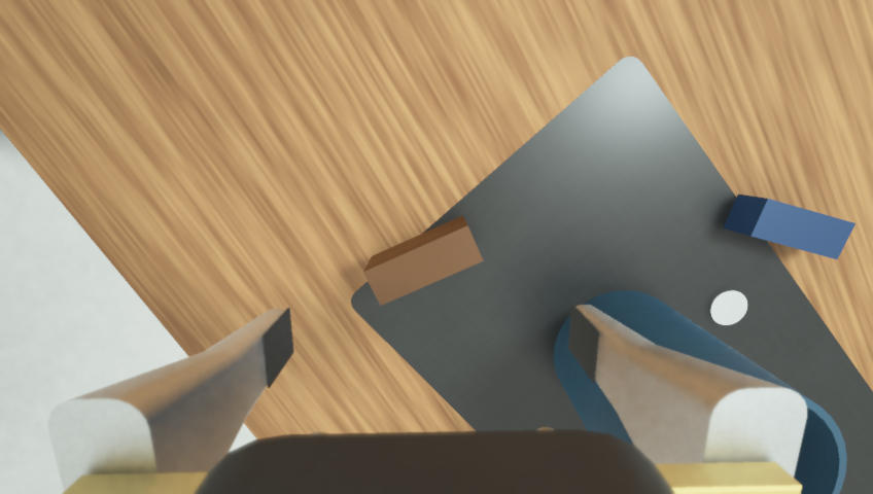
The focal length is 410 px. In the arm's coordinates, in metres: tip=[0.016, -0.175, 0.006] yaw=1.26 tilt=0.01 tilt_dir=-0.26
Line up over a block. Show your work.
Block: at (422, 260)
Going straight down, the gripper lands at: (430, 255)
Offset right in the image ≈ -0.004 m
Offset up in the image ≈ -0.002 m
Image right, in the arm's axes = (cos(yaw), sin(yaw)) = (cos(1.26), sin(1.26)) = (0.306, 0.952)
Image up, in the arm's axes = (-sin(yaw), cos(yaw)) = (-0.952, 0.306)
Move = offset right * image right + offset up * image up = -0.004 * (0.306, 0.952) + (-0.002) * (-0.952, 0.306) = (0.001, -0.004) m
Target = tip + move = (0.016, -0.175) + (0.001, -0.004) = (0.017, -0.179) m
Distance to move = sqrt(0.001^2 + (-0.004)^2) = 0.004 m
Already lined up (within 0.02 m)? 0.004 < 0.02, so yes
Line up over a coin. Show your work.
Coin: at (728, 307)
Going straight down, the gripper lands at: (430, 255)
Offset right in the image ≈ 0.193 m
Offset up in the image ≈ -0.045 m
Image right, in the arm's axes = (cos(yaw), sin(yaw)) = (cos(1.26), sin(1.26)) = (0.306, 0.952)
Image up, in the arm's axes = (-sin(yaw), cos(yaw)) = (-0.952, 0.306)
Move = offset right * image right + offset up * image up = 0.193 * (0.306, 0.952) + (-0.045) * (-0.952, 0.306) = (0.102, 0.170) m
Target = tip + move = (0.016, -0.175) + (0.102, 0.170) = (0.118, -0.005) m
Distance to move = sqrt(0.102^2 + 0.170^2) = 0.198 m
Already lined up (within 0.02 m)? 0.198 >= 0.02, so no
